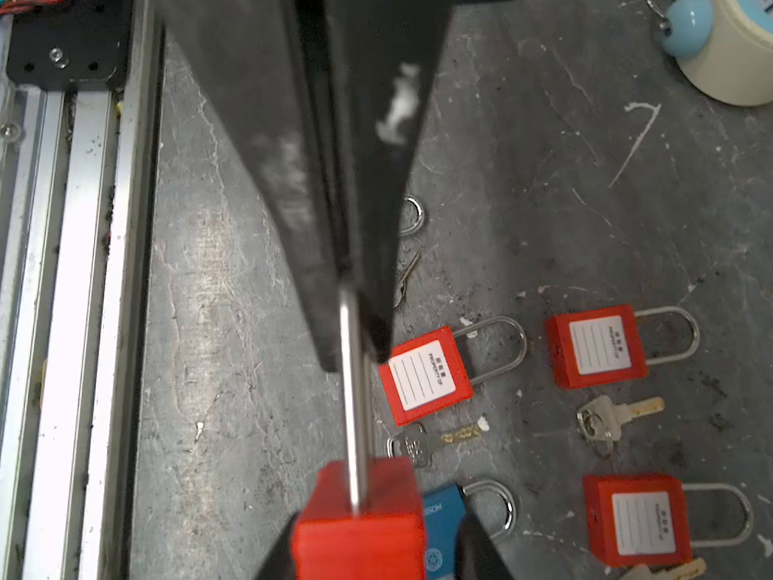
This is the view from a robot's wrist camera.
Operator: What distance along the pointing axis separates the jaws from the red padlock at (597, 350)? Tell me briefly.
Robot: 146 millimeters ahead.
Operator: Which way is the red padlock at (597, 350), left or right of the gripper jaws? Tell me briefly.
Robot: Confirmed: right.
